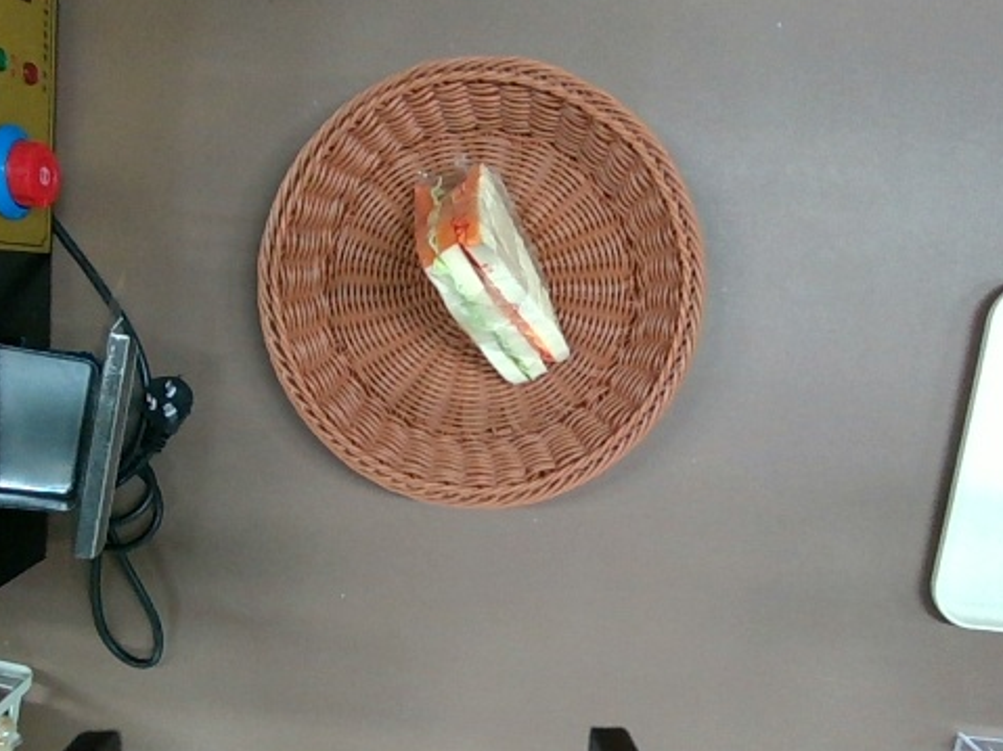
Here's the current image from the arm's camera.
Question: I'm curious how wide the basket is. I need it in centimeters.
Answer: ~29 centimetres

